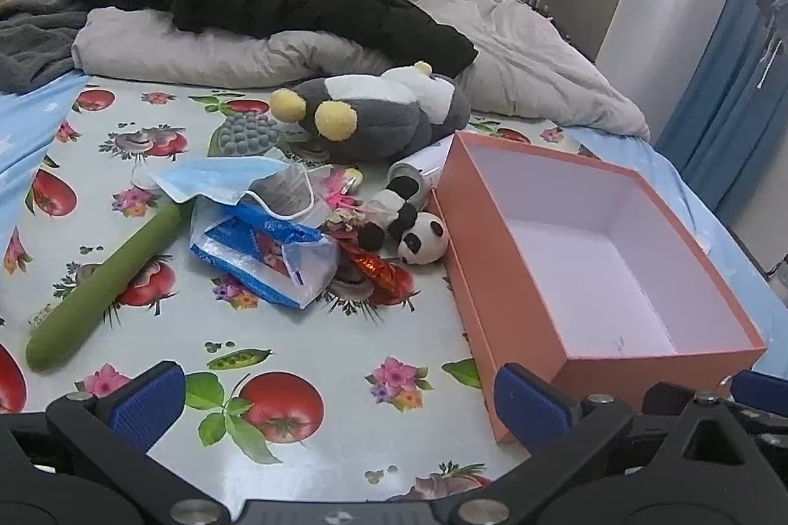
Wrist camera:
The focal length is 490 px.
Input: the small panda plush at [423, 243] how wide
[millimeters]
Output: 47 millimeters
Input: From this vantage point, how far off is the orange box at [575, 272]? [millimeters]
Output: 594 millimeters
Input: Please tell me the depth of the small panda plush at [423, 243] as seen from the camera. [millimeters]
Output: 520 millimeters
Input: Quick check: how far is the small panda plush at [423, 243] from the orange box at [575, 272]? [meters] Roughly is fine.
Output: 0.24 meters
